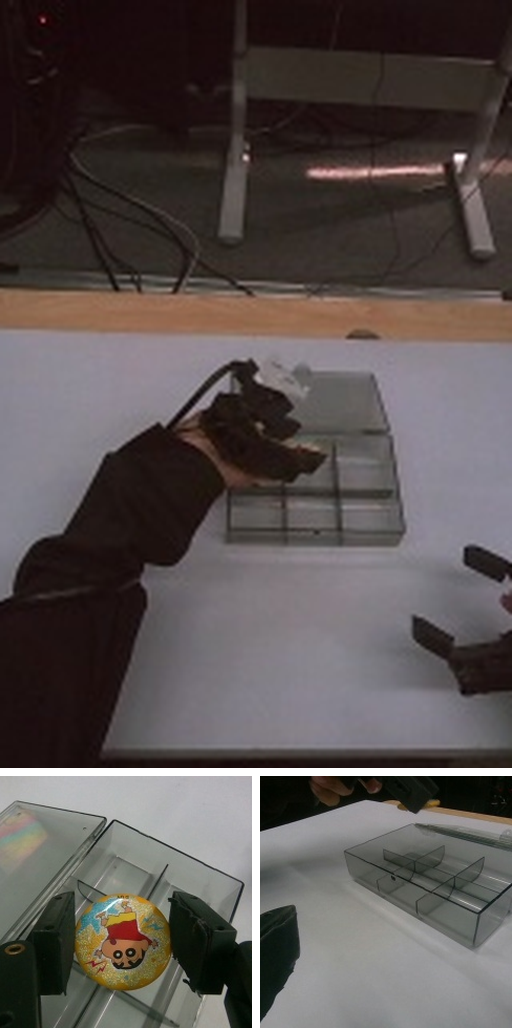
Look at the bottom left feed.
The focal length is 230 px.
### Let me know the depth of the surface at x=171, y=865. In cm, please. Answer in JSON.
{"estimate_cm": 21.4}

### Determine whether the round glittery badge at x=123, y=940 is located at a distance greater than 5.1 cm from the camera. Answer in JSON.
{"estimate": true}

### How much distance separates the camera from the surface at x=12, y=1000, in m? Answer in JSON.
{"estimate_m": 0.047}

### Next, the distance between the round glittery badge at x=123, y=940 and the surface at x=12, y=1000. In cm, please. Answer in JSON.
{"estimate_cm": 4.9}

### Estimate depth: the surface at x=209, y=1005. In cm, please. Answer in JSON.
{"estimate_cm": 18.9}

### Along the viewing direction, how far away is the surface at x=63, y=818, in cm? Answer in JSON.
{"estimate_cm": 25.5}

